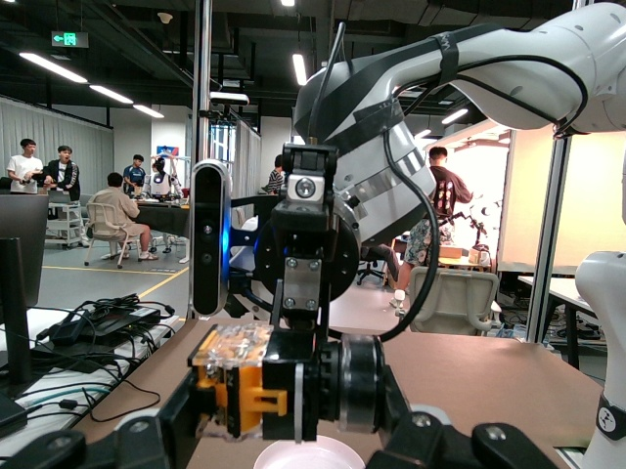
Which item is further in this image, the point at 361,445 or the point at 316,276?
the point at 361,445

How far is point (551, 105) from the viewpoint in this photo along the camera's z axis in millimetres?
424

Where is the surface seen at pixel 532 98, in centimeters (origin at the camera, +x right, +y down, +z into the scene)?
(24.2, -15.8, 42.1)

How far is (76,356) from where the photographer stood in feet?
3.17

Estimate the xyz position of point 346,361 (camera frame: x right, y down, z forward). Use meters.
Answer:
(0.011, 0.043, 0.134)

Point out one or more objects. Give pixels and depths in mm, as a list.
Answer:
- switch [248,381]: 125 mm

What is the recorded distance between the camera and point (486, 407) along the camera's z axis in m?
0.88

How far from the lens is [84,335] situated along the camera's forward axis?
1.04 meters

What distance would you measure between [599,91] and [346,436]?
697 millimetres

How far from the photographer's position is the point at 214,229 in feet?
0.95

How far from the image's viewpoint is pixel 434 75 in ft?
1.26

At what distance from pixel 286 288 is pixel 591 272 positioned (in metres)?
0.77

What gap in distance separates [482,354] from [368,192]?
1.06 metres

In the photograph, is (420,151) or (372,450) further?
(372,450)

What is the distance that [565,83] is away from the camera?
1.353 ft

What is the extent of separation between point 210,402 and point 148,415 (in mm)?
20

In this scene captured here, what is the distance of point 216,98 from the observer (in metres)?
1.17

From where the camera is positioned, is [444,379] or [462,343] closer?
[444,379]
